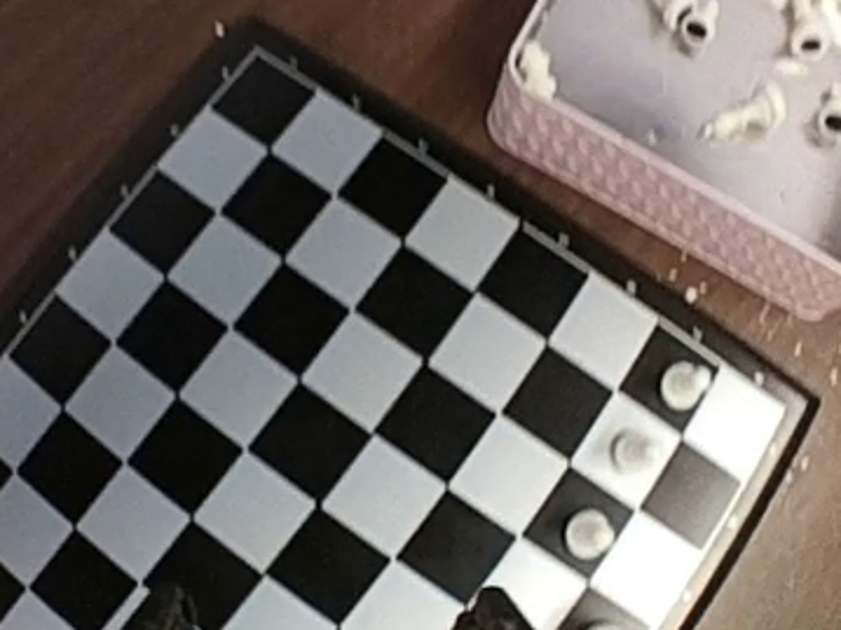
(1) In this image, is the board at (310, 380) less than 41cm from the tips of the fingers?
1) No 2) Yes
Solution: 2
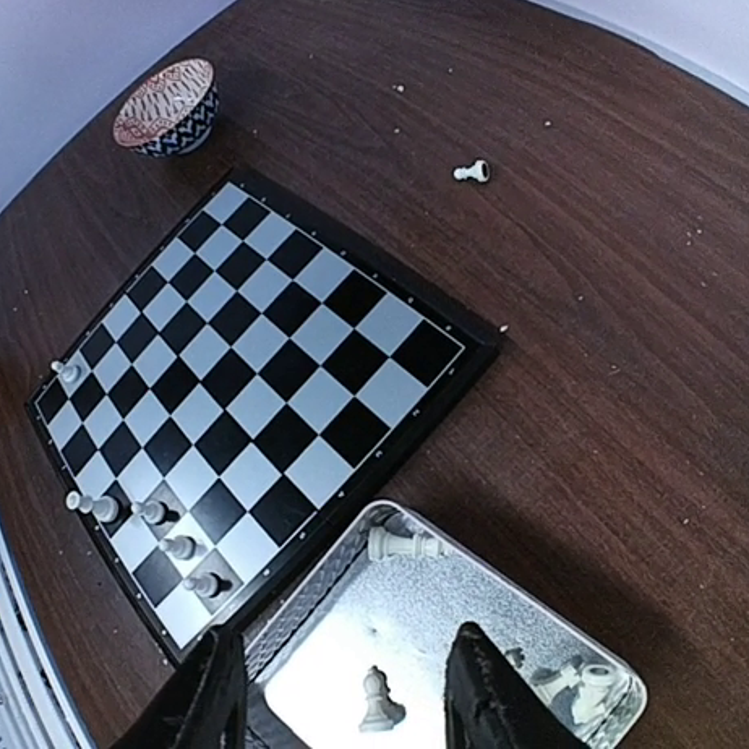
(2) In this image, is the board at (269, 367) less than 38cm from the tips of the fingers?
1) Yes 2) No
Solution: 1
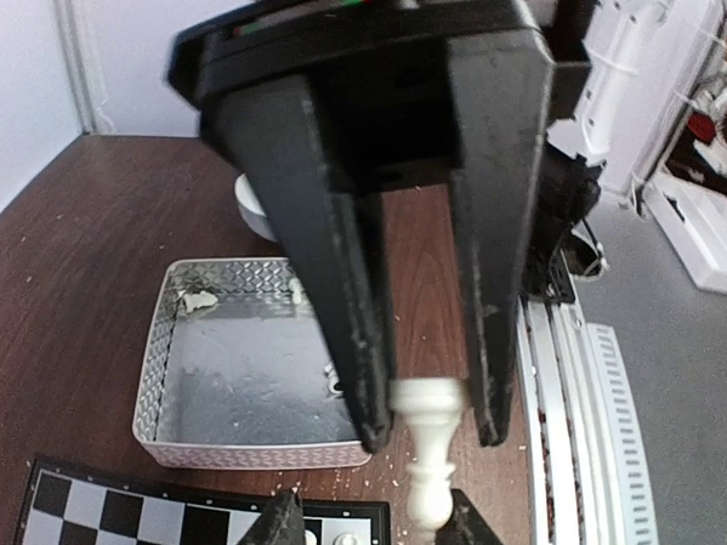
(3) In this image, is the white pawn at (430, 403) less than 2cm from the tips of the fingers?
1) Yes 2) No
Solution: 2
